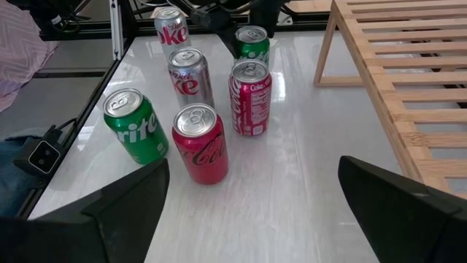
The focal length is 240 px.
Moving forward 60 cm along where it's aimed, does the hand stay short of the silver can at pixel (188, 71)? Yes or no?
No.
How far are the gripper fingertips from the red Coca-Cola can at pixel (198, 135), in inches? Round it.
7 in.
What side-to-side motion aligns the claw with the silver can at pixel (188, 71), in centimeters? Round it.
Left 8 cm.
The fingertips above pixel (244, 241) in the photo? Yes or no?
Yes.
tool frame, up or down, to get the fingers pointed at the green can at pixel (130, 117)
Down.
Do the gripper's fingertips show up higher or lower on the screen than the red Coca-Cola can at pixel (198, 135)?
Lower.
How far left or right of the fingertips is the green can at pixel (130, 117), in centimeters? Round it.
Left 15 cm.
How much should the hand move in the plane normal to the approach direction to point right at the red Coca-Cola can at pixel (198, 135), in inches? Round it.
Left 2 in, down 2 in.
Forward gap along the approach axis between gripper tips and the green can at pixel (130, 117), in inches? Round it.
8 in.
